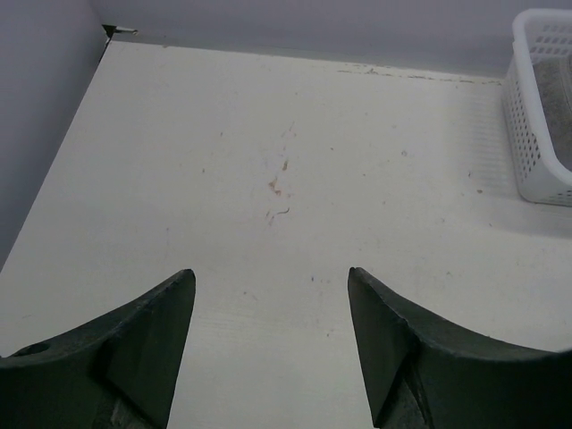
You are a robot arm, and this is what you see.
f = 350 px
Which of pixel (356, 14) and pixel (97, 210) is at the front, depth-wise? Answer in JSON. -> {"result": "pixel (97, 210)"}
Which of pixel (307, 60) and pixel (506, 162) is at the front, depth-wise? Answer in JSON. -> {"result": "pixel (506, 162)"}
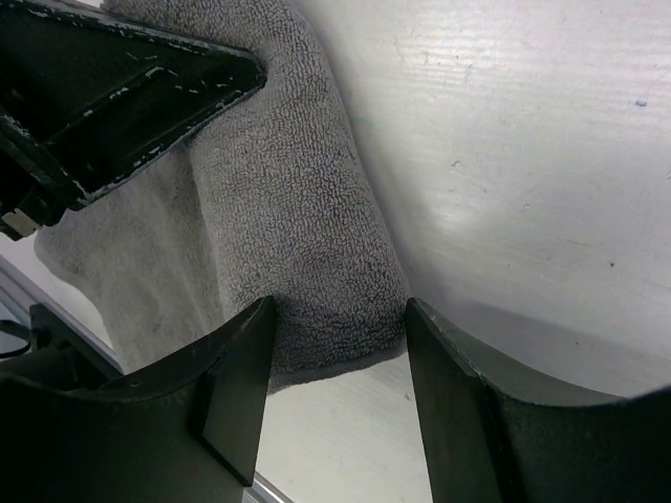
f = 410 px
Which of pixel (607, 314) and pixel (393, 18) is at the front, depth-wise? Answer in JSON. -> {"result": "pixel (607, 314)"}
